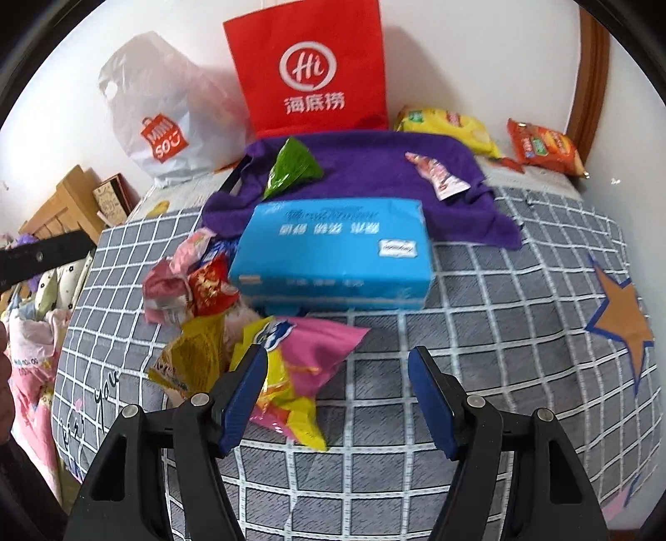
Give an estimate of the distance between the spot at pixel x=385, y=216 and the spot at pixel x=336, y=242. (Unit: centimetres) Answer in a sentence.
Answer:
A string stretched from the spot at pixel x=385, y=216 to the spot at pixel x=336, y=242 would measure 4.6 cm.
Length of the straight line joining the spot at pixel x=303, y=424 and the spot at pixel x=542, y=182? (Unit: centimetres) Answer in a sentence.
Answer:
The vector from the spot at pixel x=303, y=424 to the spot at pixel x=542, y=182 has a length of 48.3 cm.
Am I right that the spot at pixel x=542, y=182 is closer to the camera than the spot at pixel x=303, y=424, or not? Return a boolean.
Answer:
false
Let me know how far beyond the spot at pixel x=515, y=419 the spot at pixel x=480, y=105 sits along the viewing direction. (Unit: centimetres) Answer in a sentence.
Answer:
Along the optical axis, the spot at pixel x=480, y=105 lies beyond the spot at pixel x=515, y=419 by 30.3 cm.
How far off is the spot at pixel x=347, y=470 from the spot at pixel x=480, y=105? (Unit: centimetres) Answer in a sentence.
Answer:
In the real scene, the spot at pixel x=480, y=105 and the spot at pixel x=347, y=470 are separated by 60.2 cm, point to point.
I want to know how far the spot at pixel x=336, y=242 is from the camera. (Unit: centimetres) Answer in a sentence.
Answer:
Along the camera's viewing axis, the spot at pixel x=336, y=242 is 18.7 cm out.
